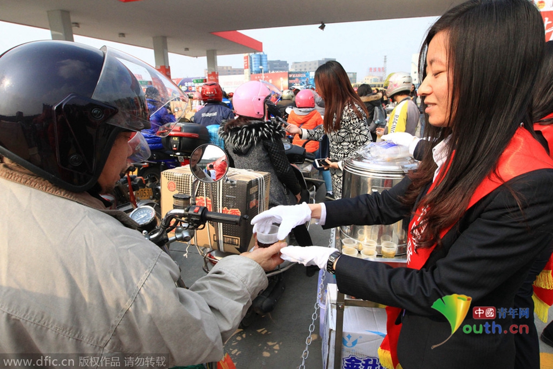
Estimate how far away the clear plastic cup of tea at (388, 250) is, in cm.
196.9
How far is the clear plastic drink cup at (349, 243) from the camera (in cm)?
206.1
